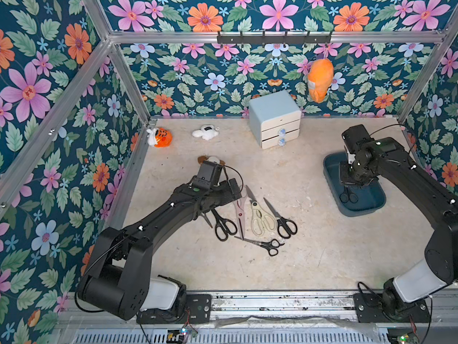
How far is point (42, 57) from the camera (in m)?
0.70
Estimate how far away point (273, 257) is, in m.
0.85
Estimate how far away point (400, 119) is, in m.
1.25
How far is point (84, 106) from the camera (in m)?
0.87
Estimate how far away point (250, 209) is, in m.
0.94
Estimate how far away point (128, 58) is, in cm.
104.0
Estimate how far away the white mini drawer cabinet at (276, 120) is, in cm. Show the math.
Actual span ≈ 21.9 cm
Opposite edges: (271, 93), (281, 146)
Apparent span = √((281 − 271)² + (146 − 93)²) = 54 px
Focal length ≈ 270 px
Distance = focal length × actual span ÷ apparent span = 270 × 21.9 ÷ 54 = 109.5 cm
